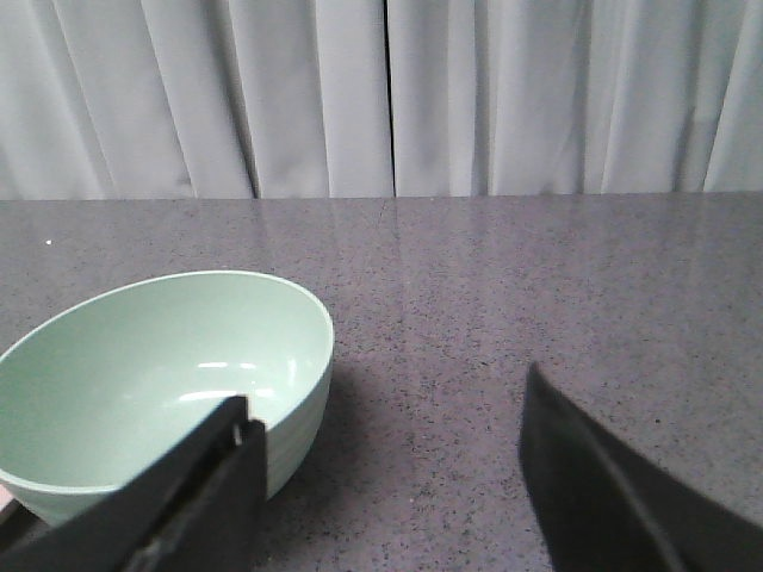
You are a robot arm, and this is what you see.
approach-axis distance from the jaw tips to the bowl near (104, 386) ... 25.4 centimeters.
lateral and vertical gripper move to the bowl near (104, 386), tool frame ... Left by 19.3 centimeters; down by 14.6 centimeters.
